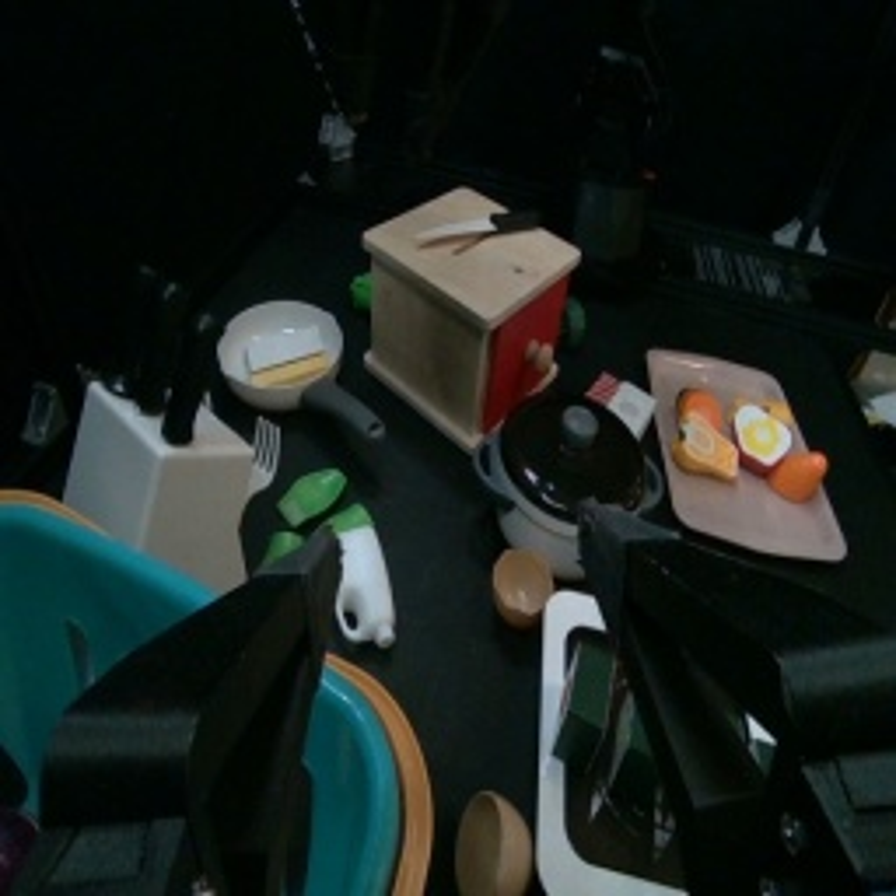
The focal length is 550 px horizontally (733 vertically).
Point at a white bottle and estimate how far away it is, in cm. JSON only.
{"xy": [365, 610], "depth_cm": 35.5}
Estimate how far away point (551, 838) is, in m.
0.272
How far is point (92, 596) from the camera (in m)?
0.259
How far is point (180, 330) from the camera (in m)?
0.278
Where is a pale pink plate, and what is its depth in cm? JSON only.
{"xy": [743, 512], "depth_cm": 46.6}
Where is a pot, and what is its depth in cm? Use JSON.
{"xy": [551, 453], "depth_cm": 39.3}
